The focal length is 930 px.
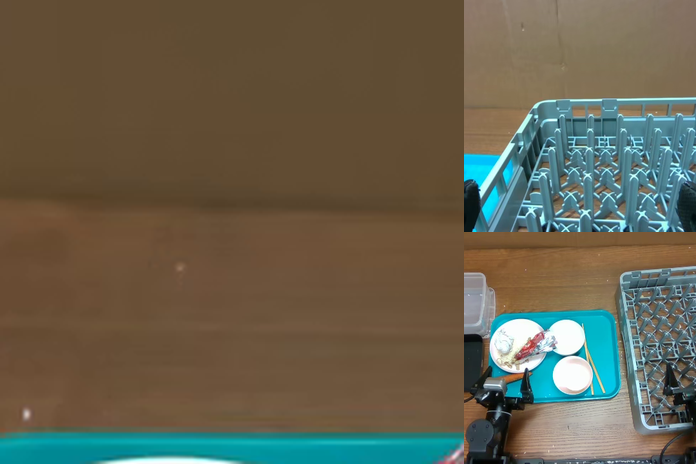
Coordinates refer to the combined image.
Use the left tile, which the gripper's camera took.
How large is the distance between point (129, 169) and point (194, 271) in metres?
0.110

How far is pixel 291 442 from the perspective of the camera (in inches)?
14.50

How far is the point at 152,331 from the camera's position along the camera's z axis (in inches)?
18.59

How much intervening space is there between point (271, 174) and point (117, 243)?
4.68 inches

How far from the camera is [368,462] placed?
0.369m

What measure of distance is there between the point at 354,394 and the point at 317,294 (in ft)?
0.319

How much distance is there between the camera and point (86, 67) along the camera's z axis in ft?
1.924

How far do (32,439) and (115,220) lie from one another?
24.7 cm

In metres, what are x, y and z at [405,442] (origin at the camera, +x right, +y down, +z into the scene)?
(0.072, 0.087, 0.372)

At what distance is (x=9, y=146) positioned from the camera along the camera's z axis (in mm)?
605

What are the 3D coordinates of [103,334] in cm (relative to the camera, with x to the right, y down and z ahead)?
(-6.4, 5.2, 46.7)

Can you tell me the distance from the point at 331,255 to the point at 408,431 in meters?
0.177

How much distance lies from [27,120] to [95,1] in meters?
0.087

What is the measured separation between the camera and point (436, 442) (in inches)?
14.70

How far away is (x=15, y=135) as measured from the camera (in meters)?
0.603

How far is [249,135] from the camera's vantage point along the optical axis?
0.606m

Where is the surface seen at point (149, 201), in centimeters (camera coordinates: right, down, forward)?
(-5.3, -1.9, 62.0)

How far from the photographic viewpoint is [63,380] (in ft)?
1.403
